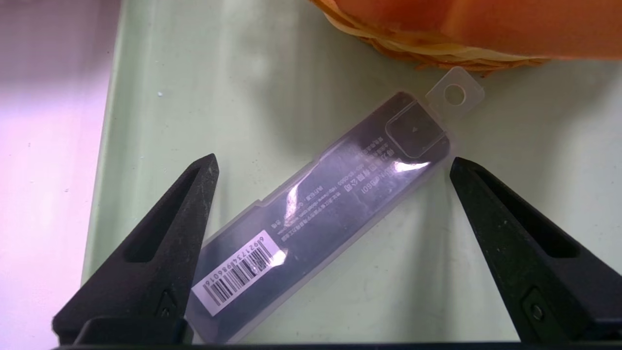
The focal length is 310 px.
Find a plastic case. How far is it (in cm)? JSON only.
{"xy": [297, 229], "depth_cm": 11.9}
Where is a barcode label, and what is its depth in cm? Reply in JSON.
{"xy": [247, 265], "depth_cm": 11.6}
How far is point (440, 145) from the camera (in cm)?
12.6
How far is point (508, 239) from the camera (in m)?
0.087
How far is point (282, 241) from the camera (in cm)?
11.8
